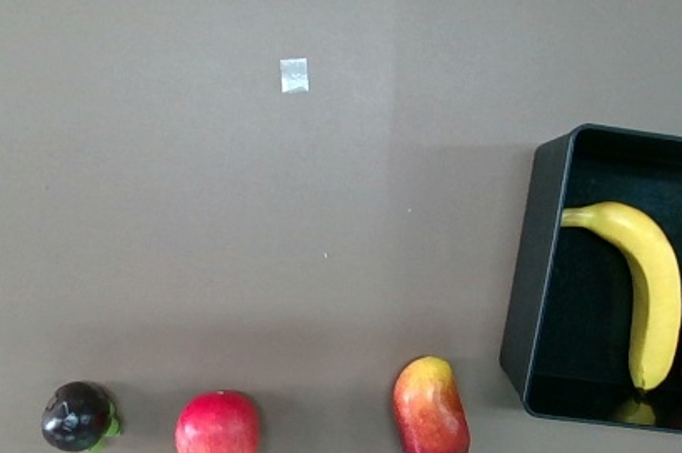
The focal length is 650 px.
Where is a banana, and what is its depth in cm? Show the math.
Position in the image: (621, 224)
Opposite edges: (602, 202), (673, 361)
Apparent span = √((673 − 602)² + (361 − 202)²) = 174 px
Physical span ≈ 16.3 cm
Distance from the camera = focal length × physical span ÷ apparent span = 650 × 16.3 ÷ 174 = 60.9 cm
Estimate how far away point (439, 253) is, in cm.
61.1
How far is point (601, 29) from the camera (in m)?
0.585
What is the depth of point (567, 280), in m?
0.616
